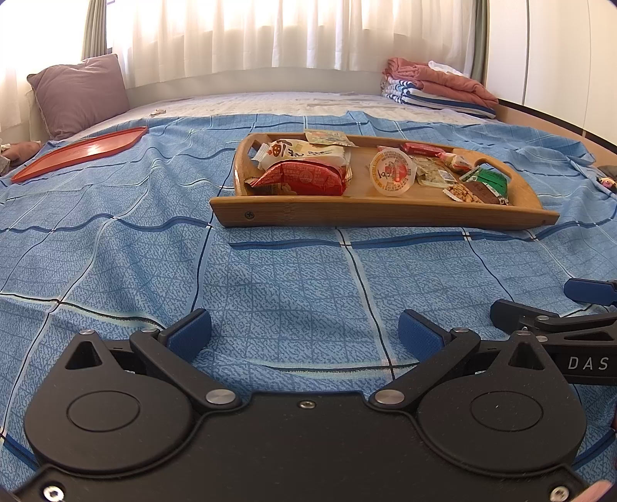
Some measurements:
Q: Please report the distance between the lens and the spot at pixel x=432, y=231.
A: The spot at pixel x=432, y=231 sits about 0.219m away.
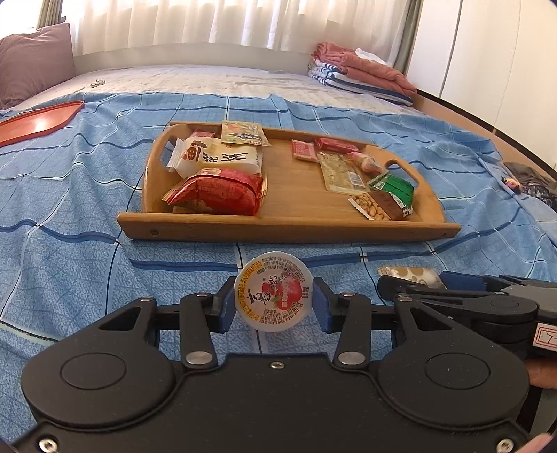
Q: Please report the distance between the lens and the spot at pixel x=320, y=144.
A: The spot at pixel x=320, y=144 sits about 0.407m away.
